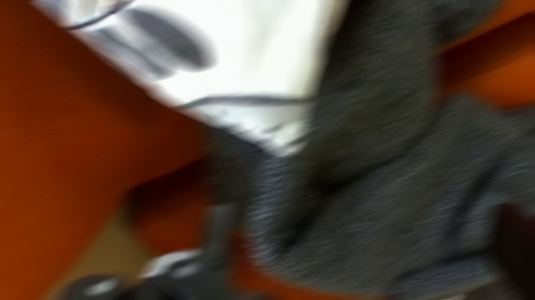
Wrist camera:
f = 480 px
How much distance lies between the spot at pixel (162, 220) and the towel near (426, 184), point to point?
13.5 in
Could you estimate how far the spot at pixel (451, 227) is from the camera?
14.5 in
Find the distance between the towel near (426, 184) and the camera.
14.1 in
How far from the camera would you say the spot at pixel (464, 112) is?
14.0 in
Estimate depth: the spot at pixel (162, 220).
23.1 in
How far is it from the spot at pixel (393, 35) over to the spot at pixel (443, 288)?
8.1 in
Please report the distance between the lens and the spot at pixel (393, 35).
10.5 in
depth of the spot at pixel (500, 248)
5.9 in
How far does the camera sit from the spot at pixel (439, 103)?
14.0 in
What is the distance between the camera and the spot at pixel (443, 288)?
14.3 in
